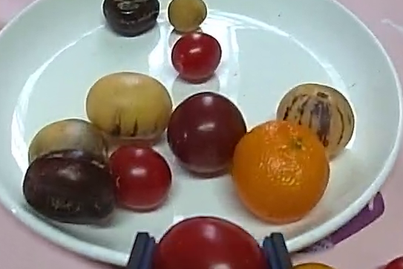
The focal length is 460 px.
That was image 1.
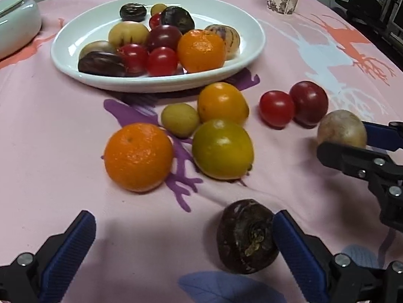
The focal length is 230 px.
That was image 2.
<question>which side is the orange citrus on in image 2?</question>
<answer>Left.</answer>
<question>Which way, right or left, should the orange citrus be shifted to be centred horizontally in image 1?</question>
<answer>Left.</answer>
